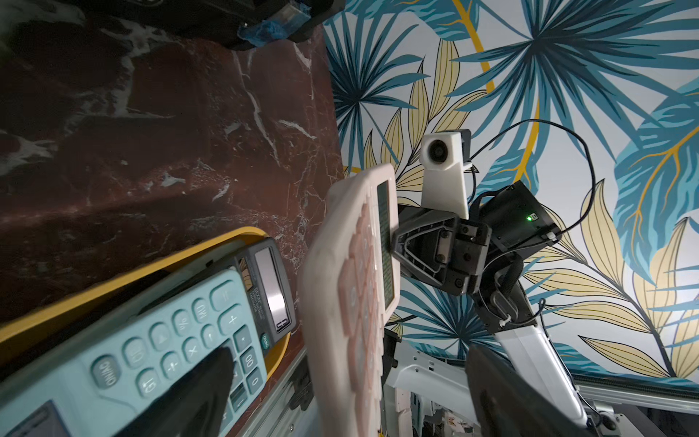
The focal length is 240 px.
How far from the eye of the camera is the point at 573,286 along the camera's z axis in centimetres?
57.9

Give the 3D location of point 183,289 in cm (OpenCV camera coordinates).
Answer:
(-13.2, 5.4, 19.4)

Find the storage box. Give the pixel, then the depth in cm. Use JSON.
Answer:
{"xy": [114, 281], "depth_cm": 15.8}

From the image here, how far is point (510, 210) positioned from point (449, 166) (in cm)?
9.8

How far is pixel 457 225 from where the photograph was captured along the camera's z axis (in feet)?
0.764

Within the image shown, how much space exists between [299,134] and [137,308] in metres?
0.381

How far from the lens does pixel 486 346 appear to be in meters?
0.693

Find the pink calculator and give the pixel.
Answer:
(340, 302)

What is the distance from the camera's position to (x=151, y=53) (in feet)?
0.809

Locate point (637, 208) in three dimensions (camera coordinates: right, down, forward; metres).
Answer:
(0.600, -0.018, 0.508)

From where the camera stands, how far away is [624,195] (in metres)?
0.511

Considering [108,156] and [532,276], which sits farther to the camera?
[532,276]

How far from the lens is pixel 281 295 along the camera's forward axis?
30.0cm

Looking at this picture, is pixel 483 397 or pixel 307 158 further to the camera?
pixel 307 158

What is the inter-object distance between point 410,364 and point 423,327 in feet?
1.202

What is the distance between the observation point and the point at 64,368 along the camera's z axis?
12.5 centimetres

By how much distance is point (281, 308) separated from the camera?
300mm

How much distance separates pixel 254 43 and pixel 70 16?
14.7 centimetres

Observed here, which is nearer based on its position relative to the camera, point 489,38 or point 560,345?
point 489,38
